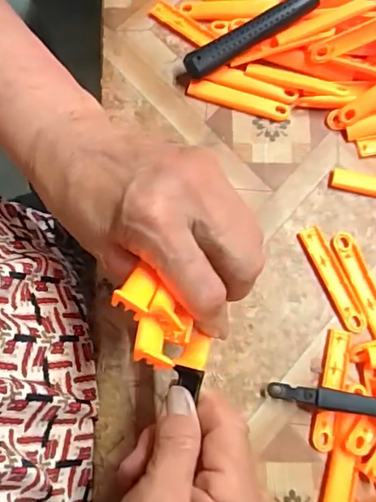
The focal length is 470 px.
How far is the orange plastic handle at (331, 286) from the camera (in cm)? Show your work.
Opposite edges: (305, 228), (359, 333)
Real span ≈ 8.0 cm
Span in the image = √((359 - 305)² + (333 - 228)²) = 118 px
Depth = focal length × real span / span in the image = 470 × 8.0 / 118 = 31.9 cm
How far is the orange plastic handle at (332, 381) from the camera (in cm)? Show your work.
Opposite edges: (341, 329), (318, 452)
Real span ≈ 8.0 cm
Span in the image = √((341 - 318)² + (452 - 329)²) = 125 px
Depth = focal length × real span / span in the image = 470 × 8.0 / 125 = 30.1 cm
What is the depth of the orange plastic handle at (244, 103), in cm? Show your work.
Opposite edges: (188, 85), (289, 116)
Real span ≈ 7.8 cm
Span in the image = √((289 - 188)² + (116 - 85)²) = 106 px
Depth = focal length × real span / span in the image = 470 × 7.8 / 106 = 34.6 cm
